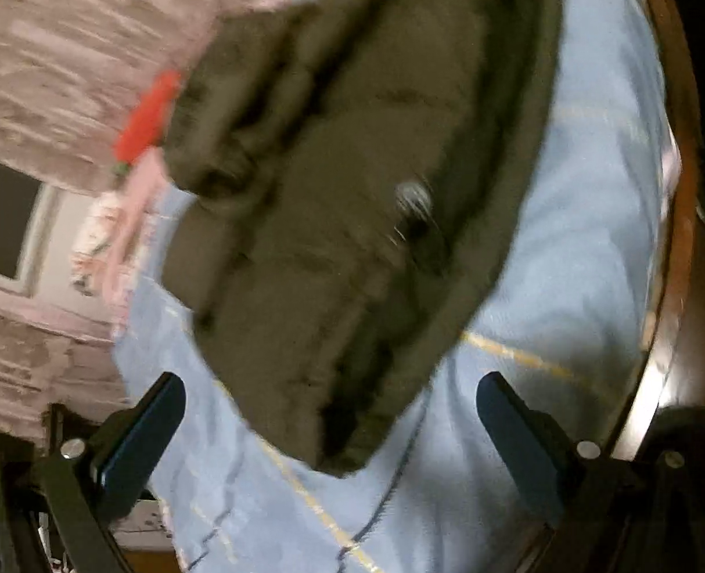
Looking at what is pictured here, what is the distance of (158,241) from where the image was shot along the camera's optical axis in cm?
81.4

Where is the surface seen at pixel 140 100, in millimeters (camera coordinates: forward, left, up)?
(1272, 974, 861)

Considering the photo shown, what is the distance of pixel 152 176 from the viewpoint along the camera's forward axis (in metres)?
1.114

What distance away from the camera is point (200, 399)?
15.81 inches

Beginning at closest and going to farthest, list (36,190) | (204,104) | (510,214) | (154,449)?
1. (154,449)
2. (510,214)
3. (204,104)
4. (36,190)

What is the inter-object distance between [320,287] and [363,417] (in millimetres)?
84

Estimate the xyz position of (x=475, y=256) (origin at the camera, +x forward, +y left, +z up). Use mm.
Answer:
(187, -67, 16)

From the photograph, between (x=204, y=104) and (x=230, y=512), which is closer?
(x=230, y=512)

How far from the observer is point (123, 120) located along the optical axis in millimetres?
1252

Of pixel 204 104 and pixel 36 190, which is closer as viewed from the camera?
pixel 204 104

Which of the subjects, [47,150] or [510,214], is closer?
[510,214]

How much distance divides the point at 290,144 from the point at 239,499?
369 mm

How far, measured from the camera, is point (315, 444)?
186 millimetres

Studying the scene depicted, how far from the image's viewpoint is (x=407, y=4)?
0.962 feet

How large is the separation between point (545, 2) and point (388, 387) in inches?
11.86

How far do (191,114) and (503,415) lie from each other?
473mm

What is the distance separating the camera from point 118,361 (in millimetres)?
861

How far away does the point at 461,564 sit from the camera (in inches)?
5.43

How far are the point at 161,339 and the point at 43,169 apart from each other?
125.3 centimetres

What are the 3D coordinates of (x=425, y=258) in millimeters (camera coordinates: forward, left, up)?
(198, -41, 16)

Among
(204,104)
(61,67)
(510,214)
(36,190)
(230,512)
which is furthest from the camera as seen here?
(36,190)

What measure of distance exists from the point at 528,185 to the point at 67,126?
5.705 feet

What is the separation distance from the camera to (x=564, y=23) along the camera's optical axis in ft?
0.620
